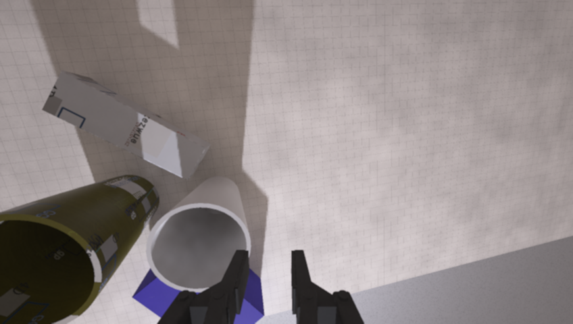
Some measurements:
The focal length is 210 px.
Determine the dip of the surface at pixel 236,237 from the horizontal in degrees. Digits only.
84
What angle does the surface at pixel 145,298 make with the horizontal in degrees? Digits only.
0
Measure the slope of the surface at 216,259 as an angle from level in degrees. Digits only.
84
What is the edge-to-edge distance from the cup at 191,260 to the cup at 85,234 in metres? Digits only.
0.020
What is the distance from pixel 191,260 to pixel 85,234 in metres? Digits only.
0.076
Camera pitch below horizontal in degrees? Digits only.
74
